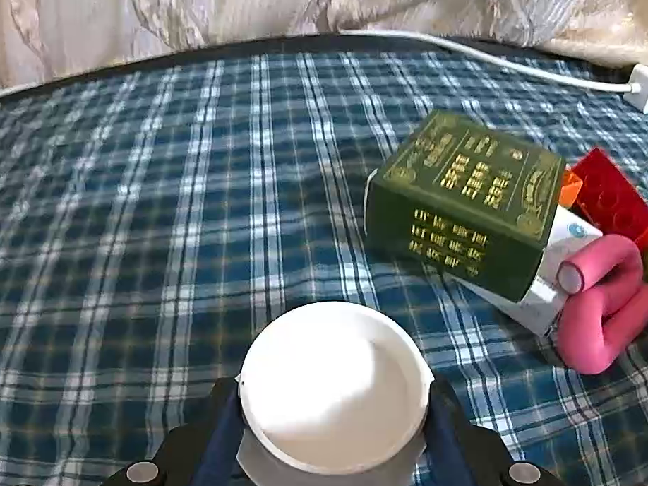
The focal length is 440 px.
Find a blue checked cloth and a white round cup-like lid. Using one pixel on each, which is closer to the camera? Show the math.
Blue checked cloth: at (48, 256), depth ≈ 18.8 cm
White round cup-like lid: at (335, 388), depth ≈ 11.3 cm
Comparison: 11.3 < 18.8
Closer: white round cup-like lid
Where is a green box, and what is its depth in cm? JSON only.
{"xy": [461, 196], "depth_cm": 14.4}
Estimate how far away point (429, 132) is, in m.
0.170
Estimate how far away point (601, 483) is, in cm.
12.2
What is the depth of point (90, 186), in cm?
22.5
